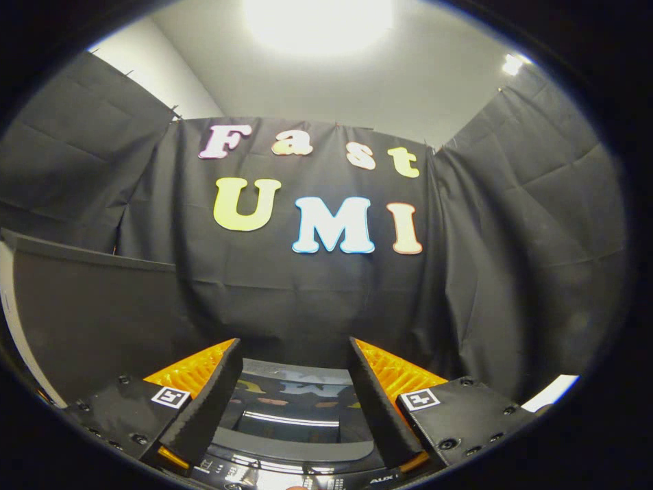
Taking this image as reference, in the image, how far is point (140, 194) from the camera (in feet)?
2.696

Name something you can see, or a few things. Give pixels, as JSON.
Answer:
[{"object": "white strip", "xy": [550, 393]}]

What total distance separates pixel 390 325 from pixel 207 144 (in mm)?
1490

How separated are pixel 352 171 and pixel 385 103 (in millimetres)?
1823

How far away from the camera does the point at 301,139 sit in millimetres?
1197

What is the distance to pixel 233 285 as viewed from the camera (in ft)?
2.810

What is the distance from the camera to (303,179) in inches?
43.11

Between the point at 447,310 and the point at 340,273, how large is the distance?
20.09 inches

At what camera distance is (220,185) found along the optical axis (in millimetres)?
1020

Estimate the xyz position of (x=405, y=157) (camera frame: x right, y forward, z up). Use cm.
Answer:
(50.5, 125.0, 62.3)

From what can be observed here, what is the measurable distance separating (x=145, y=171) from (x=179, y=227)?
1.571 feet

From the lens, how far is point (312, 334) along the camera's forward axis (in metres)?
0.831

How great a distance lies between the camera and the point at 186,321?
775mm

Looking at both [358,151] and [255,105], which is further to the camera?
[255,105]

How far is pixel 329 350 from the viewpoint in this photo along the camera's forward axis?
2.683 ft

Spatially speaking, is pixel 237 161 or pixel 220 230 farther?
pixel 237 161

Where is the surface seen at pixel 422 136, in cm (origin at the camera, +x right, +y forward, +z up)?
(130.1, 242.9, 163.9)

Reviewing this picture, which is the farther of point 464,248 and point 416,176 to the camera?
point 416,176
